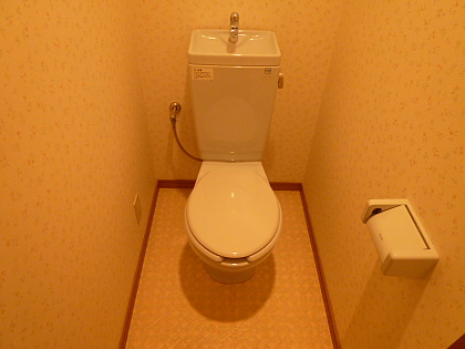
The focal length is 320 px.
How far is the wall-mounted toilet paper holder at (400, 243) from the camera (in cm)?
74.1
